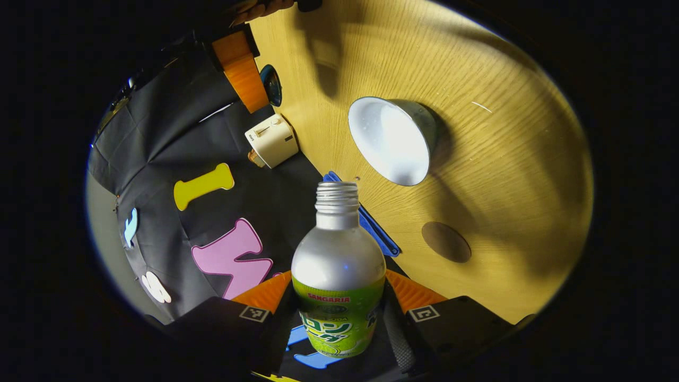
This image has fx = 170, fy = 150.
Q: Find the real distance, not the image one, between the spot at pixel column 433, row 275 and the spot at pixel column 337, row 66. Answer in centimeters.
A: ~57.1 cm.
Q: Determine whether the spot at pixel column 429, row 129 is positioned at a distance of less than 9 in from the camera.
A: Yes.
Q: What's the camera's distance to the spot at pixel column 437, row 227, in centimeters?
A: ~24.0 cm.
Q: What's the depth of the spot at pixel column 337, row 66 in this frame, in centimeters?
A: ~16.1 cm.
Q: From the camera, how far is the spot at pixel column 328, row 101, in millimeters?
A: ~250 mm.
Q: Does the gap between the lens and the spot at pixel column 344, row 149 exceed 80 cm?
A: No.
